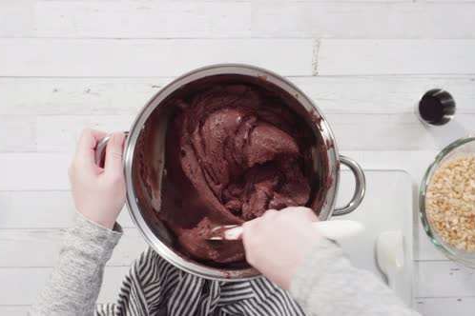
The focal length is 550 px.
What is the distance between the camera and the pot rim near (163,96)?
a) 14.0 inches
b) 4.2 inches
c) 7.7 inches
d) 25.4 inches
d

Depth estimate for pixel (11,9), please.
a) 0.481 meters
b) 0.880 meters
b

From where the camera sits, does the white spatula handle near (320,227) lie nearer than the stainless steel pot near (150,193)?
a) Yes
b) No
a

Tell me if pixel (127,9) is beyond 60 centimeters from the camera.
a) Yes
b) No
a

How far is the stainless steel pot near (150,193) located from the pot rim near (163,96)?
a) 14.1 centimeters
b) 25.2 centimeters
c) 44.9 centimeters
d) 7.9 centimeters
a

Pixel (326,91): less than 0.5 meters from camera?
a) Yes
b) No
b

